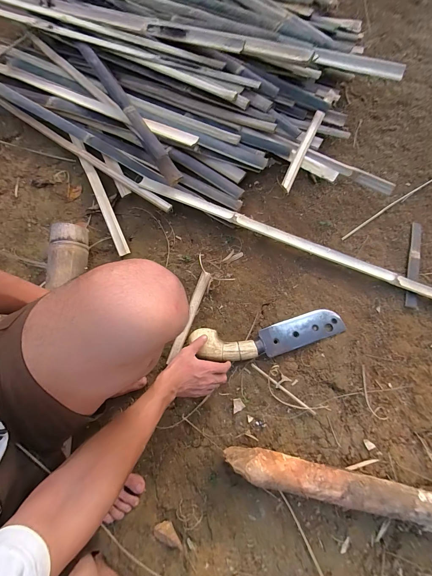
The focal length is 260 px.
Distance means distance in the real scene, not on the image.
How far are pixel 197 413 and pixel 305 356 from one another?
11.54 inches

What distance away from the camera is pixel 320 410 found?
613mm

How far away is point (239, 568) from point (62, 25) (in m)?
1.464

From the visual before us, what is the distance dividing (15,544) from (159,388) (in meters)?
0.265

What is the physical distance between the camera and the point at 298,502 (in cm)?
58.0

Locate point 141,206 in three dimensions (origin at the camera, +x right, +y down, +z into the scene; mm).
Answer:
(-210, -229, 739)

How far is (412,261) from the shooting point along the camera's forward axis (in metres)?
0.695

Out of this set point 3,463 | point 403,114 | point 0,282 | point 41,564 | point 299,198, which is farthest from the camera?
point 403,114

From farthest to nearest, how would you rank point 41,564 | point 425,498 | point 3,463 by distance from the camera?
1. point 425,498
2. point 3,463
3. point 41,564

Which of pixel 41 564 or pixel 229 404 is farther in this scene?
pixel 229 404

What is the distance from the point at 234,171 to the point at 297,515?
0.839 metres

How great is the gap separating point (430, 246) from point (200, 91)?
76.5cm

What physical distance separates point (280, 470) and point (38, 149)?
3.532 feet

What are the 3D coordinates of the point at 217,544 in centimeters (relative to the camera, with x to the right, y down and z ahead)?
(0.3, 53.8, 55.1)

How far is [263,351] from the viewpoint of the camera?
2.055 ft

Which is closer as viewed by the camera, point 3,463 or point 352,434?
point 3,463

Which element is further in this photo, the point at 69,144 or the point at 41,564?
the point at 69,144

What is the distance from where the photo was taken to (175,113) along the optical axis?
749mm

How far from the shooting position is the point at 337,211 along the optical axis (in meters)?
0.742

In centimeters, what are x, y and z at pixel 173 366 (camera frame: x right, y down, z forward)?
(-8.4, 15.7, 52.2)

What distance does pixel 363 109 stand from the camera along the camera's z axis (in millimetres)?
822

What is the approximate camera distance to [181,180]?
70.5cm

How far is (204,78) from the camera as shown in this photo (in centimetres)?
72.7
